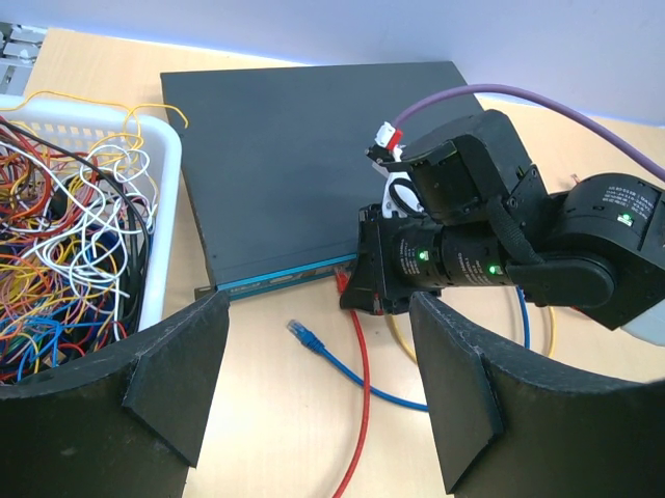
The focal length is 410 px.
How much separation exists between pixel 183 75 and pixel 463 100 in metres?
0.388

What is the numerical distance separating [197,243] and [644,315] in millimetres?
385

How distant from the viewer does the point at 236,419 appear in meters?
0.367

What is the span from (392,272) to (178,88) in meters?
0.333

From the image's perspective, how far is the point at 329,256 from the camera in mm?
420

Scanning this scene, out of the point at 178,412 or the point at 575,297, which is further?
the point at 575,297

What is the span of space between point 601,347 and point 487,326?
0.525ft

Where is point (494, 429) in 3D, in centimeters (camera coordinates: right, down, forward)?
(3.0, 3.3, 7.5)

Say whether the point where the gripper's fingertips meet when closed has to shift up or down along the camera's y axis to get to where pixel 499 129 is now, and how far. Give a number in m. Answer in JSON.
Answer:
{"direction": "up", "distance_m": 0.094}

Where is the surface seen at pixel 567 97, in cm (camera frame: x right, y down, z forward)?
(40.9, -27.8, 70.9)

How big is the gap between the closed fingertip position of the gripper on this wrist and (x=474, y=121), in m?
0.171

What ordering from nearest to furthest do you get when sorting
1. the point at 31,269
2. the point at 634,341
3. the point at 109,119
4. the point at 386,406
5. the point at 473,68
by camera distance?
the point at 31,269 < the point at 109,119 < the point at 386,406 < the point at 634,341 < the point at 473,68

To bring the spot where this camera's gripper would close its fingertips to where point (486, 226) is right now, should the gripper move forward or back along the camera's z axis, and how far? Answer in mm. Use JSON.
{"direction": "forward", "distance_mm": 127}

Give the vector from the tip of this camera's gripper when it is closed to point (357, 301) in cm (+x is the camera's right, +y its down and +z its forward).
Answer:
(2.8, 3.1, 26.2)

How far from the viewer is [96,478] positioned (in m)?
0.071

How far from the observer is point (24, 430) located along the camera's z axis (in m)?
0.054

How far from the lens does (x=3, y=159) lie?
1.048ft

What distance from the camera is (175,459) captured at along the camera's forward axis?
102mm

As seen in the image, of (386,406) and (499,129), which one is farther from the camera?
(386,406)

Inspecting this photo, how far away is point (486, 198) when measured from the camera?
254 mm

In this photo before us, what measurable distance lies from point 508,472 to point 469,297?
0.441m

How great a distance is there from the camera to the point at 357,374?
1.362 feet

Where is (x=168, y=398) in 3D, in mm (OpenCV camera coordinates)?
(-41, 35, 98)

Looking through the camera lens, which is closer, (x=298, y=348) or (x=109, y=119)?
(x=109, y=119)

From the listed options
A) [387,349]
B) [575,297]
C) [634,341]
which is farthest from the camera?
[634,341]

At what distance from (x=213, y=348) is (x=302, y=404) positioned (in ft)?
0.915

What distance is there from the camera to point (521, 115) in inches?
27.07
